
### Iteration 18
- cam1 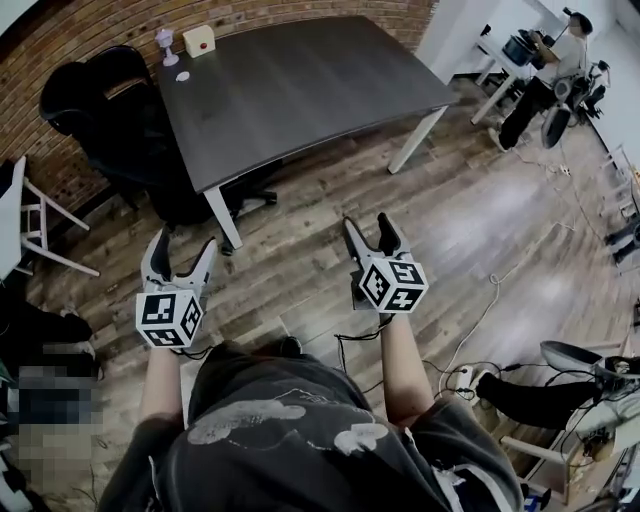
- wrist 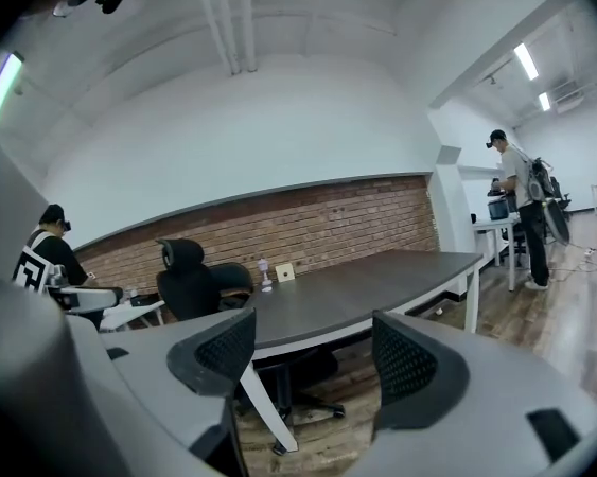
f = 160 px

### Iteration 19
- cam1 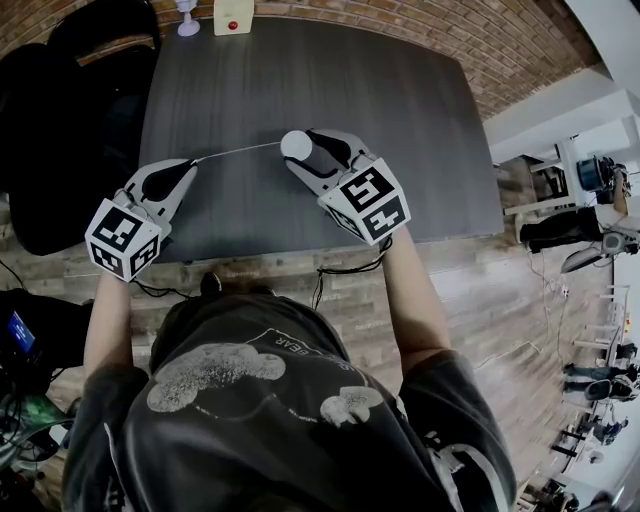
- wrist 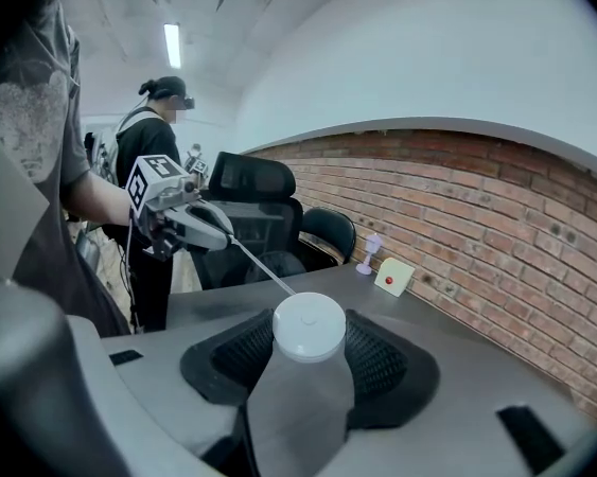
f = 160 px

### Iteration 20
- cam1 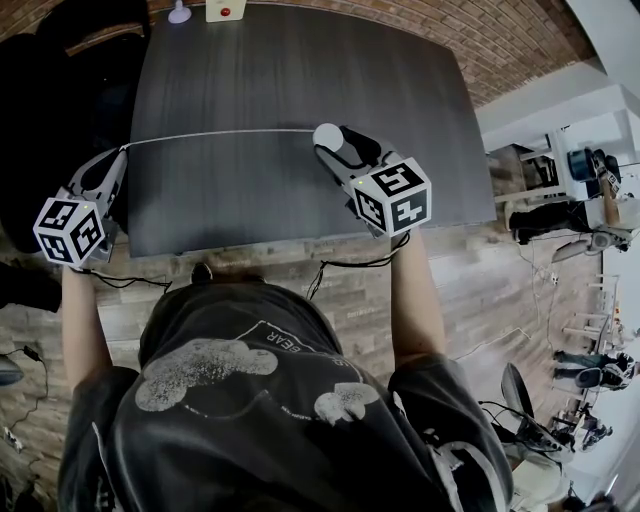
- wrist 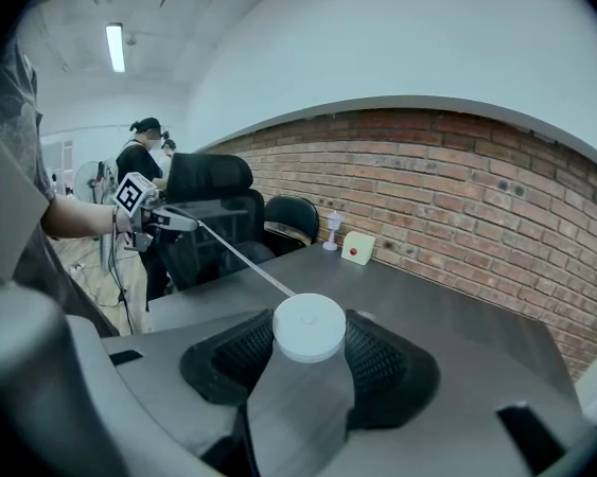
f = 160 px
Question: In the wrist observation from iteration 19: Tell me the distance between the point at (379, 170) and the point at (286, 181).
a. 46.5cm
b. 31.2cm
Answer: a.

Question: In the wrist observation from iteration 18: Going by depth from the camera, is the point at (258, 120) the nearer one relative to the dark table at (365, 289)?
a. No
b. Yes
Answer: a.

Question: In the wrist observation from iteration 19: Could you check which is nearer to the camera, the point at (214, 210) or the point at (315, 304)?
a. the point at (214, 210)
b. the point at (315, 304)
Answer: b.

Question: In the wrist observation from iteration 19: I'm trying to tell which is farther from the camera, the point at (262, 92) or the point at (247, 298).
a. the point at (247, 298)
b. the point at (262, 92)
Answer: b.

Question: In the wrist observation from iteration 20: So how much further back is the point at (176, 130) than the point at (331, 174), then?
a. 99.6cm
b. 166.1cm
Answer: b.

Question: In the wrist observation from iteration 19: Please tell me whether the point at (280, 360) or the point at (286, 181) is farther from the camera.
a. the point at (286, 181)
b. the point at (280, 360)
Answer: a.

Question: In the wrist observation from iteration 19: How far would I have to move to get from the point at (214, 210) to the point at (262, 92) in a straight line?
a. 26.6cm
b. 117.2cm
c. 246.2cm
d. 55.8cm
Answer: c.

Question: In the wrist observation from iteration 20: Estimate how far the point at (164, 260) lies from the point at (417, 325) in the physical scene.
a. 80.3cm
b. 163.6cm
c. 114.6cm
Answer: a.

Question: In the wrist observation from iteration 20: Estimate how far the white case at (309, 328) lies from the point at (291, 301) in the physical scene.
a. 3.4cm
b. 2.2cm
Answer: b.

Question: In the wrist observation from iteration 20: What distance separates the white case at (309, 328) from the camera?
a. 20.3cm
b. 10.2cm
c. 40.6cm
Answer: b.

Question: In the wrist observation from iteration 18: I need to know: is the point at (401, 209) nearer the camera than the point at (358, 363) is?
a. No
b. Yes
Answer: a.

